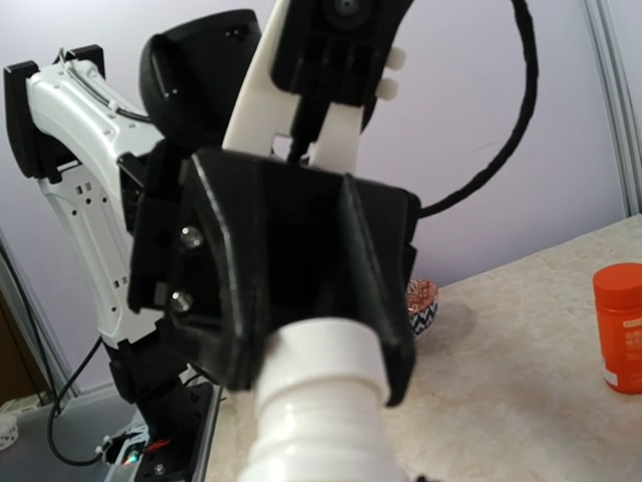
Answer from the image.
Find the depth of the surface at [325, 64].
15.9 centimeters
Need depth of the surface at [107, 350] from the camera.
54.4 centimeters
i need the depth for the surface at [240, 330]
10.1 centimeters
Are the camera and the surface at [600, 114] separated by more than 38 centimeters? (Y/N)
Y
